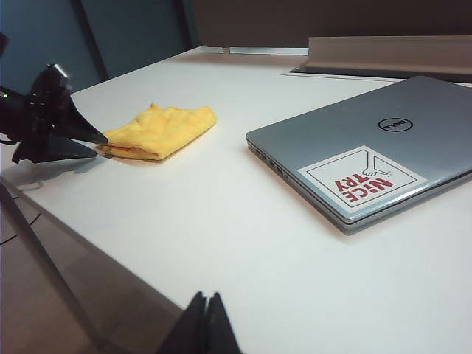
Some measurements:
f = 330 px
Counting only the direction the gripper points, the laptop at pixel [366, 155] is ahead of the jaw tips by 278 mm.
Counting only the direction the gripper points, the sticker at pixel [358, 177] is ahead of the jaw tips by 236 mm.
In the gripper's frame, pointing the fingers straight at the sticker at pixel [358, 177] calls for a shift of 126 mm right and 101 mm down.
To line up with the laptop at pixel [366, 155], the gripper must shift right.
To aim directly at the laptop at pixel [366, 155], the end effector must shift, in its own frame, down.
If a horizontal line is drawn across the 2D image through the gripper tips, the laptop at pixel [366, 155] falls above it.
